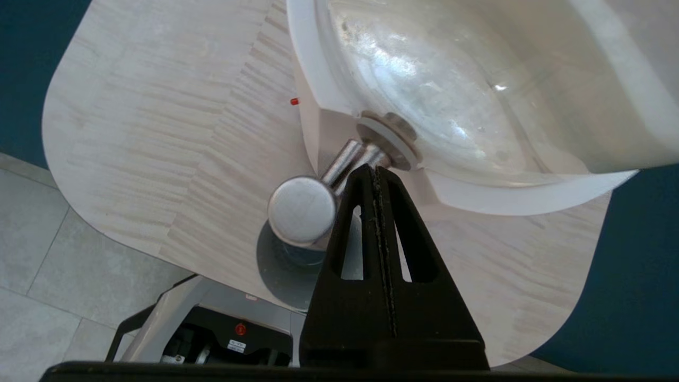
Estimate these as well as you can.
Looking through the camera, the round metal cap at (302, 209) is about 108 millimetres away.
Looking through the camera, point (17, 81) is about 650 millimetres away.
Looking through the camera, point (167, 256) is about 359 millimetres away.
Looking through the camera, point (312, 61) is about 148 millimetres away.
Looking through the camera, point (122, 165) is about 364 millimetres away.
